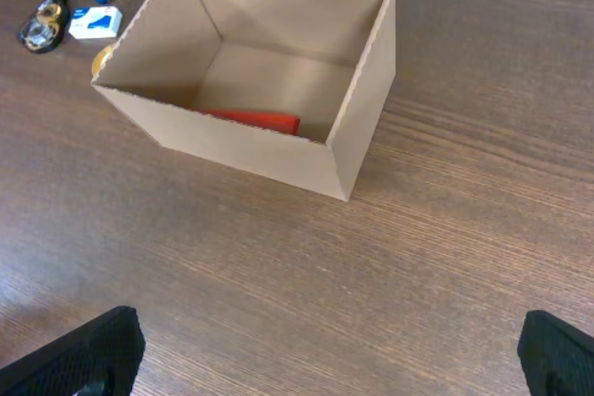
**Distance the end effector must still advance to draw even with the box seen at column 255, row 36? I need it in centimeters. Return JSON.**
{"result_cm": 35.5}

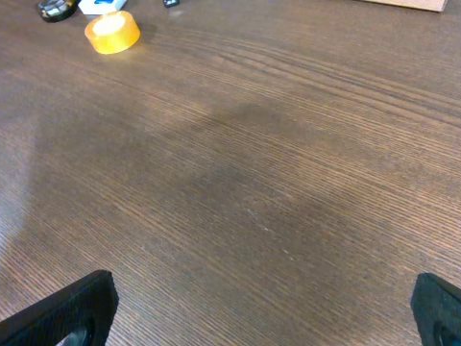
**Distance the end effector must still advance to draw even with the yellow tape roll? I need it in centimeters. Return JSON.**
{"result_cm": 29.9}

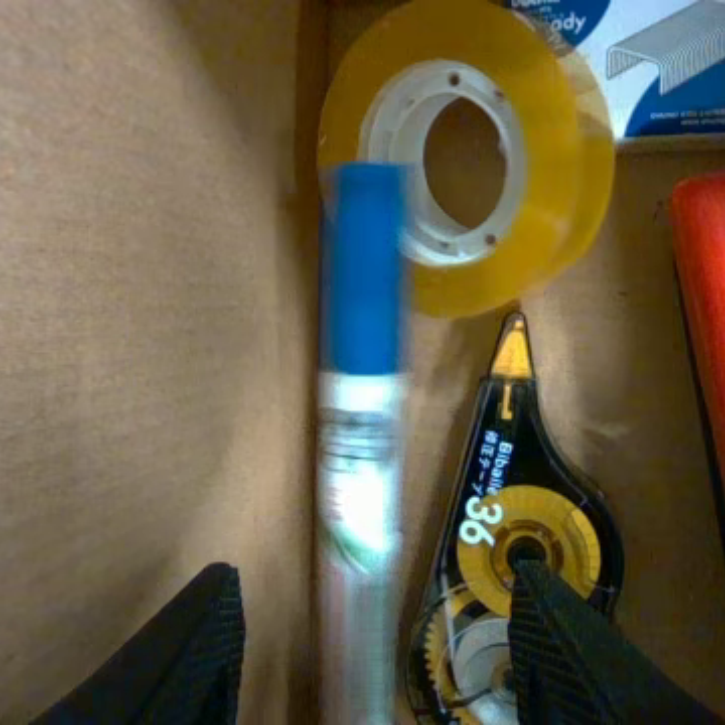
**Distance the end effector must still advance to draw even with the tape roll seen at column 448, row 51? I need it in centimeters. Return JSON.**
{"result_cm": 5.7}

